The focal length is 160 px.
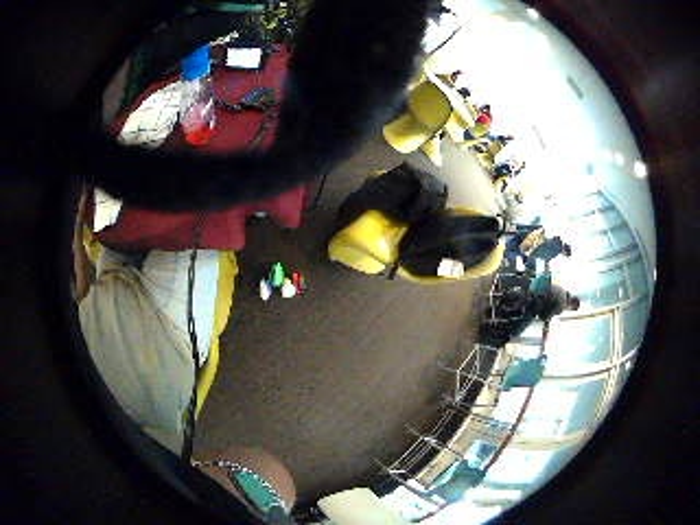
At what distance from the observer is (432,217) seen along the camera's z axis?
0.729m

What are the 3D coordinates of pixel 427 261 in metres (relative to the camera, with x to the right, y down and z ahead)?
(0.319, 0.038, 0.692)

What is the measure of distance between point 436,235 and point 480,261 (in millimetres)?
221

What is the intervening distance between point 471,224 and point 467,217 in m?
0.041

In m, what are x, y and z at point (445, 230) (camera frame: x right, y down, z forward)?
(0.384, -0.095, 0.650)

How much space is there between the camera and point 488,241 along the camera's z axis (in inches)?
21.97

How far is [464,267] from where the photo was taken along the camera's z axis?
0.618 m

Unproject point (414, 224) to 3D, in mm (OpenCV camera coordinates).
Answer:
(293, -142, 785)

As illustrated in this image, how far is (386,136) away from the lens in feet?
5.180

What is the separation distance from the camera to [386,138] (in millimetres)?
1601

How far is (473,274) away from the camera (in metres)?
0.620

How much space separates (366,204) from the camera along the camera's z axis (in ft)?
2.528

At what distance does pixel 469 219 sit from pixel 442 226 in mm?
127

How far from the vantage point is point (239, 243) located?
0.352 meters

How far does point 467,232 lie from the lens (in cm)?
60.1
